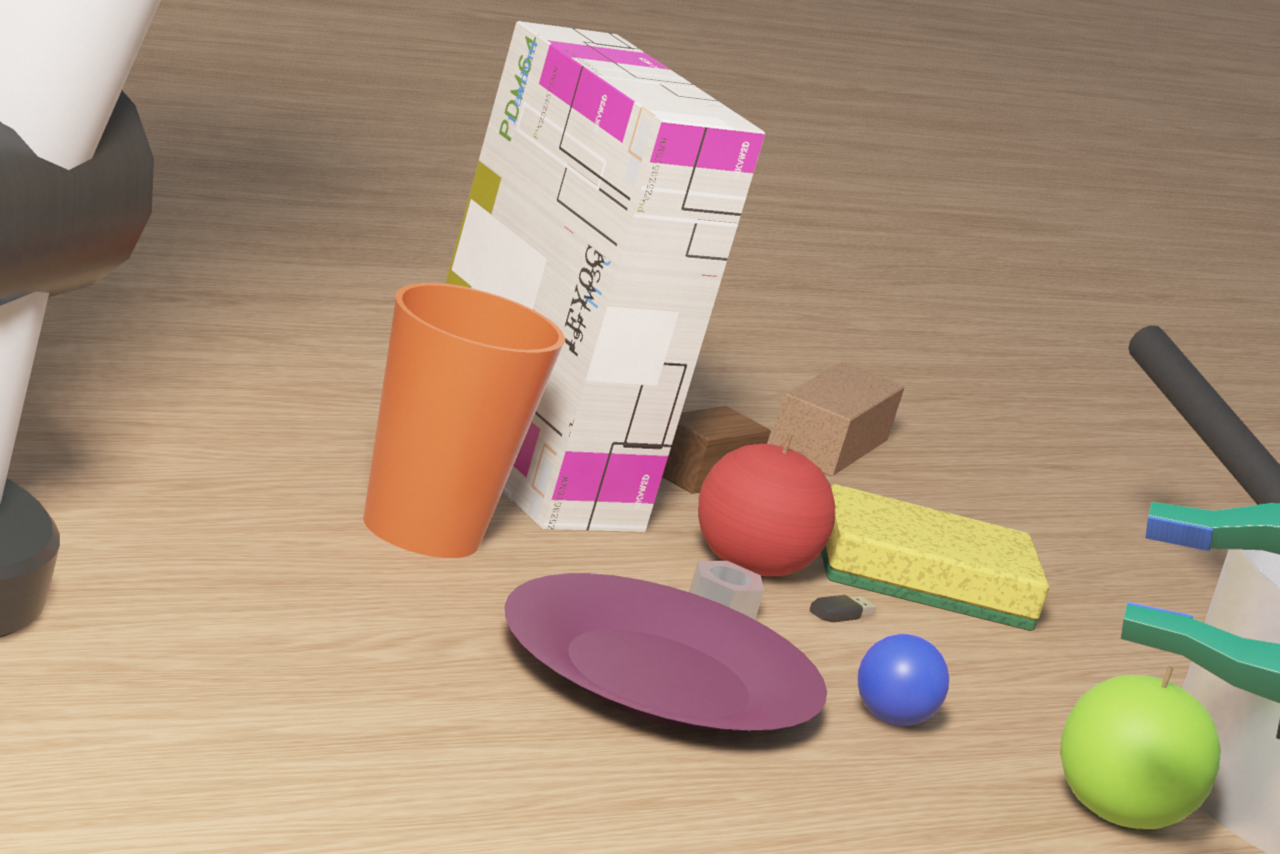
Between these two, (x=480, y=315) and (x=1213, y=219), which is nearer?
(x=480, y=315)

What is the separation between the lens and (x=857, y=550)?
169.9 centimetres

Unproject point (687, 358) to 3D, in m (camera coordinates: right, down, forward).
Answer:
(0.024, -0.034, 1.661)

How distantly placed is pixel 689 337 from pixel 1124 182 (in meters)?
1.173

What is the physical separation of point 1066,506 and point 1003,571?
0.225 meters

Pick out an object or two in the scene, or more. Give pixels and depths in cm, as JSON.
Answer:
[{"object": "sponge", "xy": [935, 559], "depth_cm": 170.3}, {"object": "plate", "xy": [665, 652], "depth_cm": 154.9}]

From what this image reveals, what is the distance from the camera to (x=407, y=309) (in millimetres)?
1559

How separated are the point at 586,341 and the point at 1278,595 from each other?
0.358 m

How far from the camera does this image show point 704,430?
5.805 feet

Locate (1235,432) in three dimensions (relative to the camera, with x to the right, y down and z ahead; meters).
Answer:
(0.305, 0.003, 1.704)

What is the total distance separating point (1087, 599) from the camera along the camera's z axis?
5.865 ft

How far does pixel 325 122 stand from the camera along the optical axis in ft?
7.380

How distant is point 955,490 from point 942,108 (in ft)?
3.224

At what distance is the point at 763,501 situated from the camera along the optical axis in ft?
5.409

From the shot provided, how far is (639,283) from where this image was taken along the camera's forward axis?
5.334 feet

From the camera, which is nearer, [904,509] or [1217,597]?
[1217,597]

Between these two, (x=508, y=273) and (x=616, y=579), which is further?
(x=508, y=273)

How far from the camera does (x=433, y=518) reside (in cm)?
157.9
